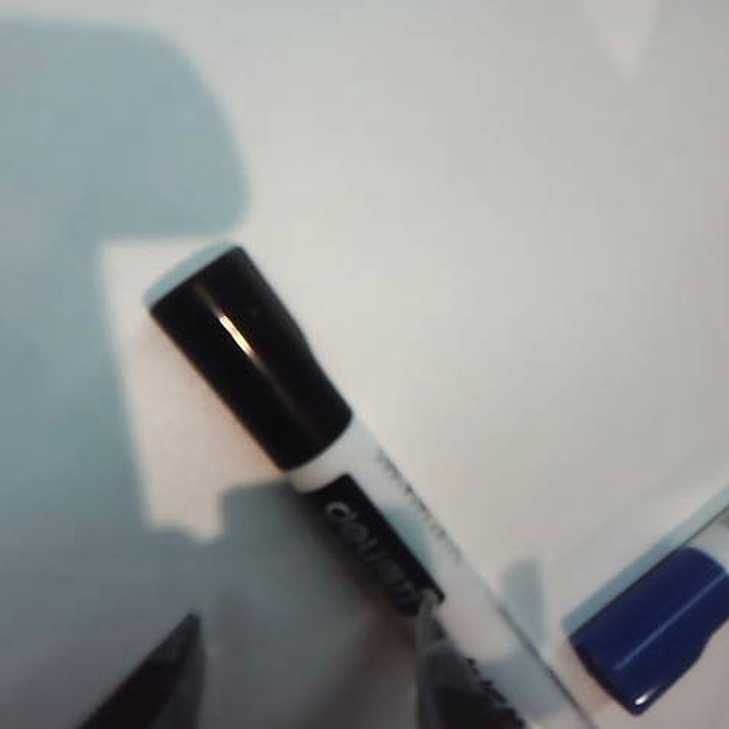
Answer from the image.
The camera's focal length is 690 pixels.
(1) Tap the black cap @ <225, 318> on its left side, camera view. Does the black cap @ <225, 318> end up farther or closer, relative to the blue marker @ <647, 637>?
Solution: closer
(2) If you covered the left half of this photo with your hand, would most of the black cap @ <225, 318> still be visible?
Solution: no
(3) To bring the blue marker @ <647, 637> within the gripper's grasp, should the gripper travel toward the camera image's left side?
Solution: no
